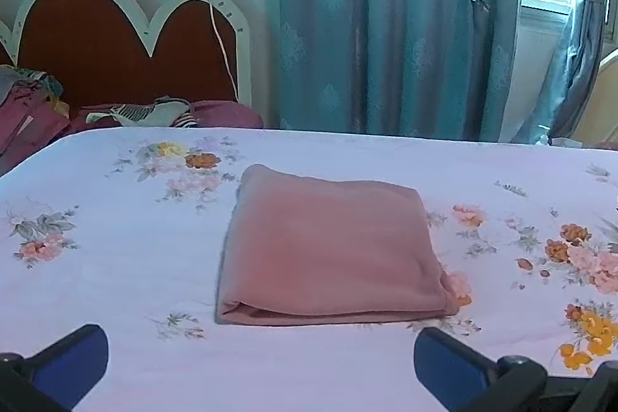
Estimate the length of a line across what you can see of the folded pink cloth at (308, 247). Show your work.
True span ≈ 24.7 cm
Endpoints: (224, 243), (436, 255)
Span in the image = sqrt((436 - 224)^2 + (255 - 243)^2) = 212 px
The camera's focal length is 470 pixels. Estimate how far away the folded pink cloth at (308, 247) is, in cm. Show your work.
Distance from the camera = focal length * true span / span in the image = 470 * 24.7 / 212 = 54.8 cm
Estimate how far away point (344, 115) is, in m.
1.639
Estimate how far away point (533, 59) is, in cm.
148.7
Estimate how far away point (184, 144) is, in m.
0.844
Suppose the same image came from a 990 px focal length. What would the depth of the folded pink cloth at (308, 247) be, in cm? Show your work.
Distance from the camera = focal length * true span / span in the image = 990 * 24.7 / 212 = 115.3 cm
